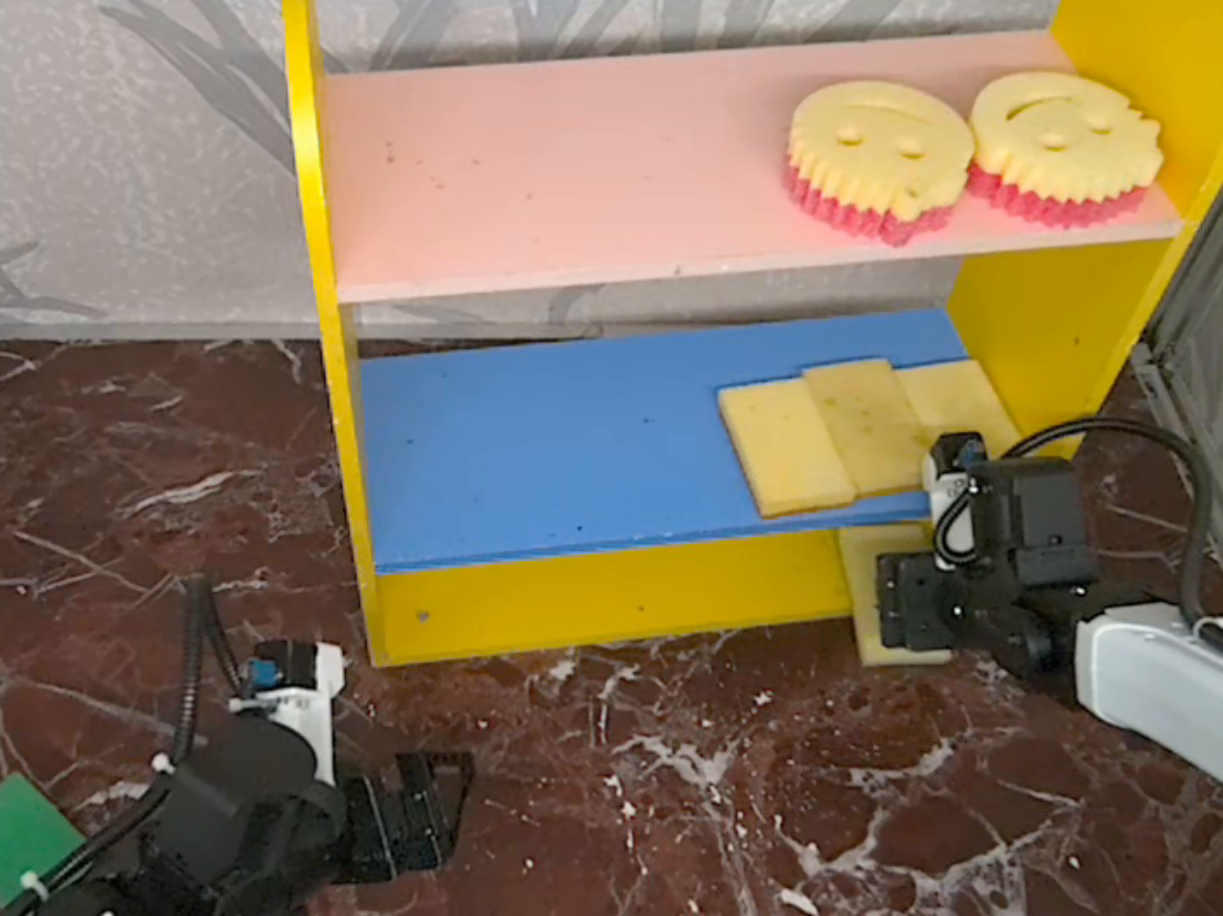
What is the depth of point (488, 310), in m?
1.271
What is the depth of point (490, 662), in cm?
100.8
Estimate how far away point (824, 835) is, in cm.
92.1
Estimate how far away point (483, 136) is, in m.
0.779
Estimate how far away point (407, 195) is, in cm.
73.9
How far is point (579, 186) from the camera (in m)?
0.748
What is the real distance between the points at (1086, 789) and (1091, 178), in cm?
48.1
